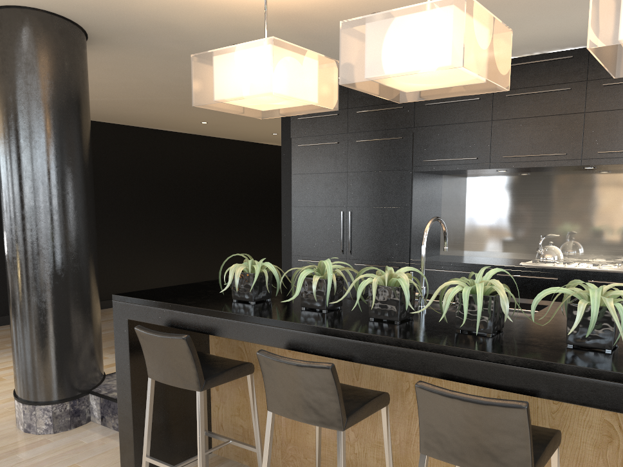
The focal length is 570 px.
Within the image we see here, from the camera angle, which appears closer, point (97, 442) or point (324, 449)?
point (324, 449)

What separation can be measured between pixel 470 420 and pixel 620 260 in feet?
12.8

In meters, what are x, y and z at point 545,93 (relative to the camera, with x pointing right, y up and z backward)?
(1.86, 1.10, -4.66)

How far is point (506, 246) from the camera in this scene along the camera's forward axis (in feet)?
18.2

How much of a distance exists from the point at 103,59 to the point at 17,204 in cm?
175

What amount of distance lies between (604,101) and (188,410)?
3.74 meters

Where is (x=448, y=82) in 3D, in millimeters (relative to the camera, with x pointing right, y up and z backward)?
(598, 656, -2570)

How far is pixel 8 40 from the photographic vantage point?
3610 millimetres

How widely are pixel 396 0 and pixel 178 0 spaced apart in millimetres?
1288

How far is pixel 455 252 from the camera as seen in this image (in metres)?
5.84

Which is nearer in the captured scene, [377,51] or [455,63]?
[455,63]

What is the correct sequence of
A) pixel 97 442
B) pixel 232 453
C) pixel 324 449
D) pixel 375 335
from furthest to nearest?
pixel 97 442 > pixel 232 453 > pixel 324 449 > pixel 375 335

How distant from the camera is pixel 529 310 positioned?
275cm

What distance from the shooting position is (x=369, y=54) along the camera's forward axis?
7.82ft

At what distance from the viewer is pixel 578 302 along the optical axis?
185 cm

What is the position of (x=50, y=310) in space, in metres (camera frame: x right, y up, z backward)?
(-1.73, -0.51, -3.72)

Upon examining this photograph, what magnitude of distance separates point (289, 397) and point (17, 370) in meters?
2.49

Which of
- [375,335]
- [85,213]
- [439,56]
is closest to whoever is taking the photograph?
[375,335]

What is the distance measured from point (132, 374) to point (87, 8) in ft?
7.43

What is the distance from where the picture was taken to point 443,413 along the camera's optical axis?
181cm

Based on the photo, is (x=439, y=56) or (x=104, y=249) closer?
(x=439, y=56)

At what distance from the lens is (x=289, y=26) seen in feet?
13.1

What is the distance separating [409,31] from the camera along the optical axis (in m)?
2.28
